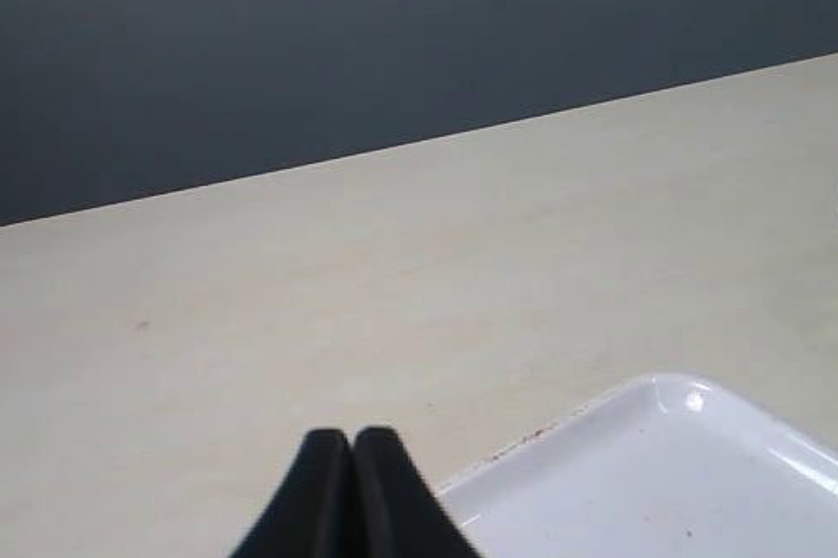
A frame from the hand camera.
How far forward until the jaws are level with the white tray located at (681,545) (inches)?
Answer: ~6.7 in
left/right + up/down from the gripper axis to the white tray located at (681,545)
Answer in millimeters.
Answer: right: 132 mm / down: 145 mm
